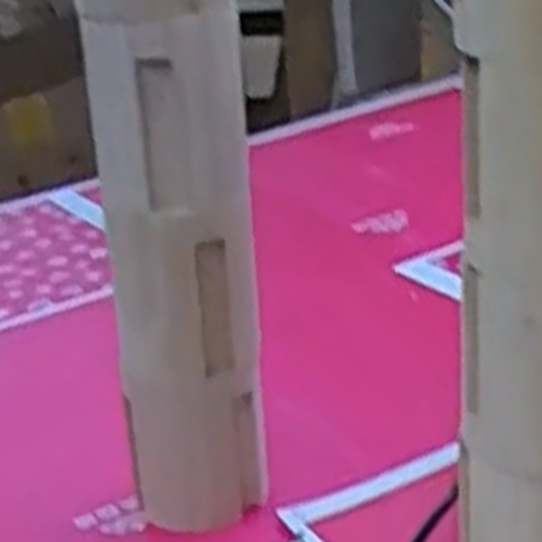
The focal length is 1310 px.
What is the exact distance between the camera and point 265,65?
8.900 feet

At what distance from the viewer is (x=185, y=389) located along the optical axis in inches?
29.46

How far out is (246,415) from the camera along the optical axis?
2.523 ft

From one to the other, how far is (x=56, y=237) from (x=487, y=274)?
806 millimetres

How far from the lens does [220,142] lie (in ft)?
2.356

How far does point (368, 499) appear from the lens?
2.569ft

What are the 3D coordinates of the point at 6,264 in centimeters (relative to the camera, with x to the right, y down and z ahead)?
(-25.3, -0.6, 127.4)

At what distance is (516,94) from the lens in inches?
22.32

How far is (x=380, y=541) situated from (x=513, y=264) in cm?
21.5

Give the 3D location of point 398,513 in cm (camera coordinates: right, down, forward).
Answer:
(7.3, 14.0, 74.8)

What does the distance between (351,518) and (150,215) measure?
213mm

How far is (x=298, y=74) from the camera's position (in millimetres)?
2812

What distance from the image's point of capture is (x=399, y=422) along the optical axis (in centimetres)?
92.8

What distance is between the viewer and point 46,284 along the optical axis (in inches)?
47.97

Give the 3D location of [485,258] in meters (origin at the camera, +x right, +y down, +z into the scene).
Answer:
(0.099, -0.006, 0.605)
